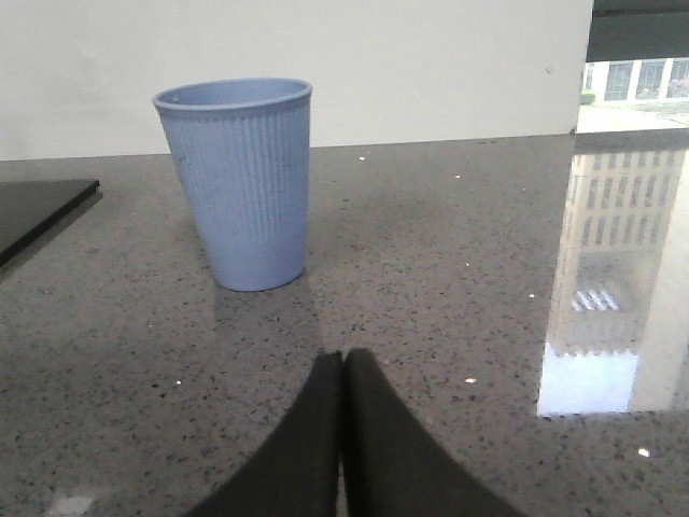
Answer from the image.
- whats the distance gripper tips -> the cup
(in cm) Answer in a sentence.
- The gap between the jaw tips and the cup is about 16.7cm.
